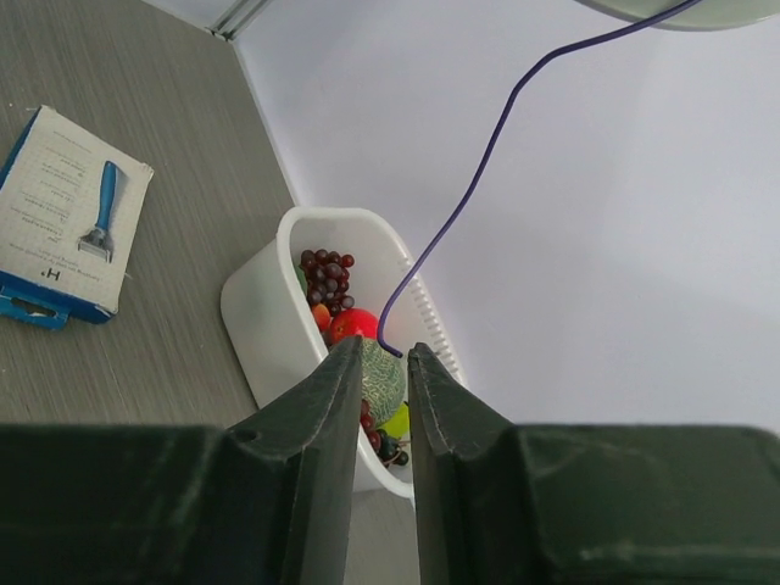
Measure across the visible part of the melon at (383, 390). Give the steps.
Physical size ≈ 9.2 cm
Endpoints: (383, 349), (383, 423)
Size in the image = 423 - 349 = 74 px
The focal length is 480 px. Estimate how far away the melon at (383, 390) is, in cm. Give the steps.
Distance = focal length × physical size / size in the image = 480 × 9.2 / 74 = 59.7 cm
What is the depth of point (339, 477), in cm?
9.1
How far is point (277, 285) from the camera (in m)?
0.491
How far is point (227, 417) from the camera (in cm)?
52.1
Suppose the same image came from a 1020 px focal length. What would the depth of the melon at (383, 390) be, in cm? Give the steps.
Distance = focal length × physical size / size in the image = 1020 × 9.2 / 74 = 126.8 cm
